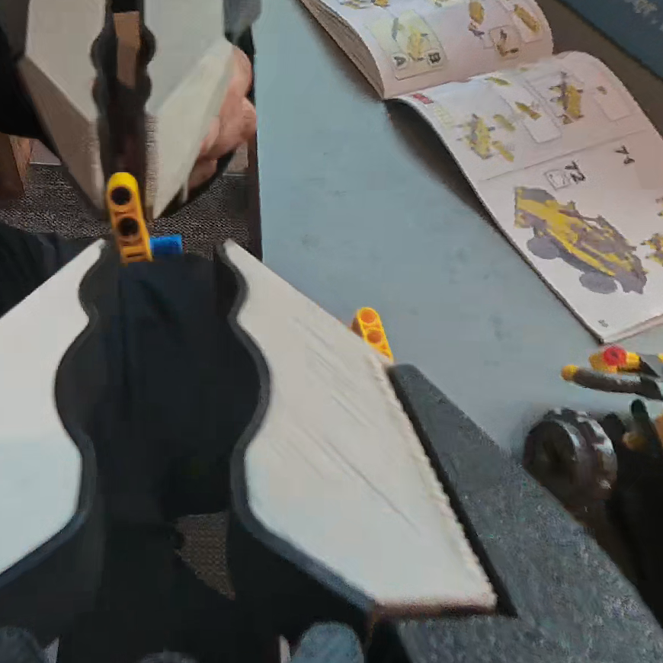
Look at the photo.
From the camera's viewpoint, the closer of pixel [74, 149] and pixel [450, 264] is pixel [74, 149].
Measured point to point, pixel [74, 149] and pixel [450, 264] are 22 cm apart.
The Euclidean distance from pixel [613, 651] to pixel [577, 437] measures 19 cm.
Pixel [466, 262] sits 33 cm from the camera.
In this photo, of pixel [613, 651] and pixel [577, 437], the one closer to the camera is pixel [613, 651].
